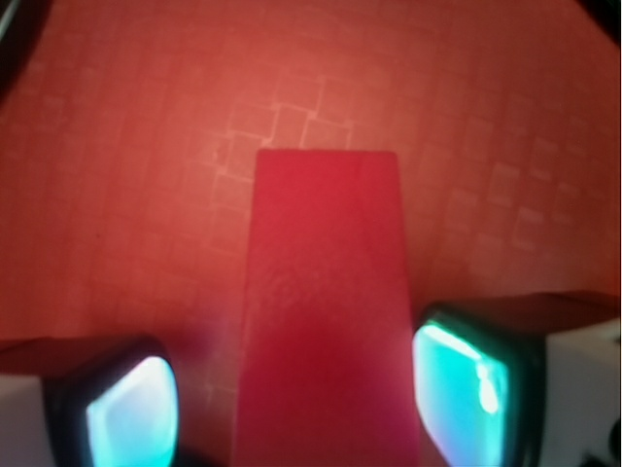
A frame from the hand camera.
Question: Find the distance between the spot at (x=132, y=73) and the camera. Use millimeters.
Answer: Approx. 79 millimeters.

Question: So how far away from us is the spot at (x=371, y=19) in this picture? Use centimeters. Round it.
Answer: Approx. 8 centimeters.

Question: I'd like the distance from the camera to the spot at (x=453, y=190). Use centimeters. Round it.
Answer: Approx. 8 centimeters.

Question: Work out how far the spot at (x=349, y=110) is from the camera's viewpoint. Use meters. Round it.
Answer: Approx. 0.08 meters.

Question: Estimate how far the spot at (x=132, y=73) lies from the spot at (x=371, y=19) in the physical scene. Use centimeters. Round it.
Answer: Approx. 6 centimeters.

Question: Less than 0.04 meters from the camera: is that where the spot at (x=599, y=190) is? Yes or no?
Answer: No.

